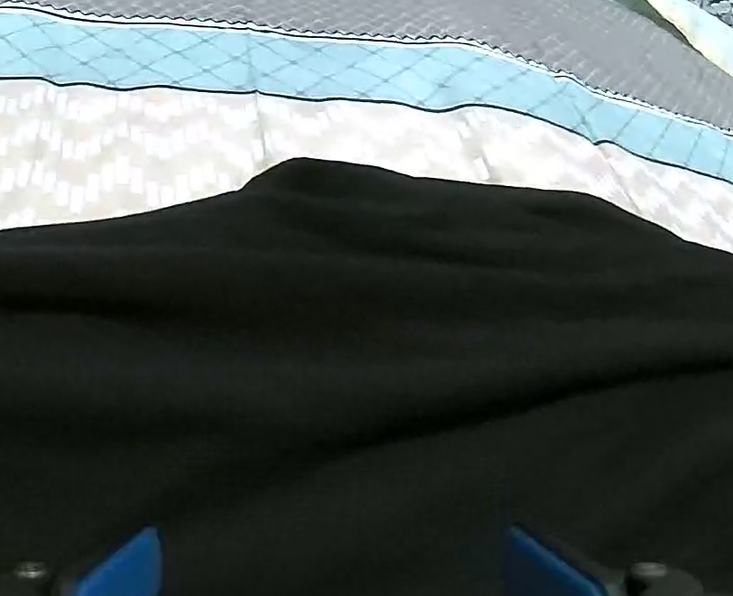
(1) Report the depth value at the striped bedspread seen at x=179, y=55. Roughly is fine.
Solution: approx. 366 millimetres
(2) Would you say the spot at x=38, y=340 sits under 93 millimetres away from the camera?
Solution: no
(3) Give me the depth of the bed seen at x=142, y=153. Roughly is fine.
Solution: approx. 301 millimetres
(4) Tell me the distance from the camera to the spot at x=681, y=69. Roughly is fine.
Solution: approx. 590 millimetres
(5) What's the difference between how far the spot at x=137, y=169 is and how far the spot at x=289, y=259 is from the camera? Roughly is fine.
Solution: approx. 56 millimetres
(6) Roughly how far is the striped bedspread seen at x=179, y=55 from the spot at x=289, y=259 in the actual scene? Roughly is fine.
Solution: approx. 200 millimetres
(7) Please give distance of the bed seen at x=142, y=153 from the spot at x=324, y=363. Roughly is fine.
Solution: approx. 155 millimetres
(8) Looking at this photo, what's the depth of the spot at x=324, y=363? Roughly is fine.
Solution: approx. 215 millimetres
